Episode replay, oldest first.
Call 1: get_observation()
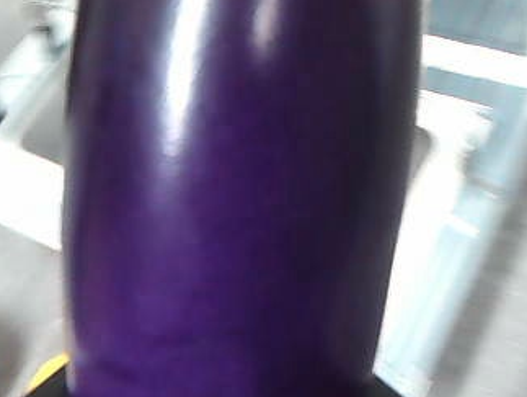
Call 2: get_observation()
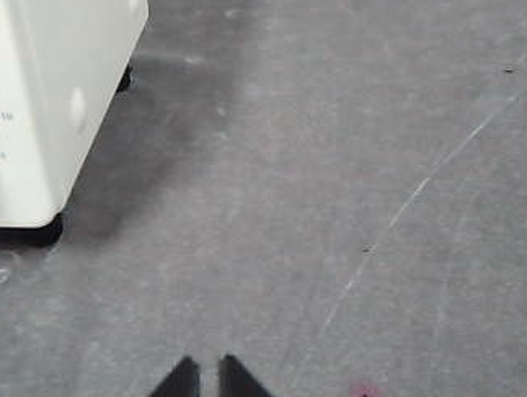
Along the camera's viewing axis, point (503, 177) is 35.6cm out.
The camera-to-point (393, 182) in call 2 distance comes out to 35.5cm.
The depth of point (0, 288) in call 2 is 29.6cm.
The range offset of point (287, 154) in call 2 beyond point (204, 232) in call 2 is 5.2cm.
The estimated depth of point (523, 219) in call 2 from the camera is 33.1cm.
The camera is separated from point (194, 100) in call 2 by 42.2cm.
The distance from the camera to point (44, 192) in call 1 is 43.7cm.
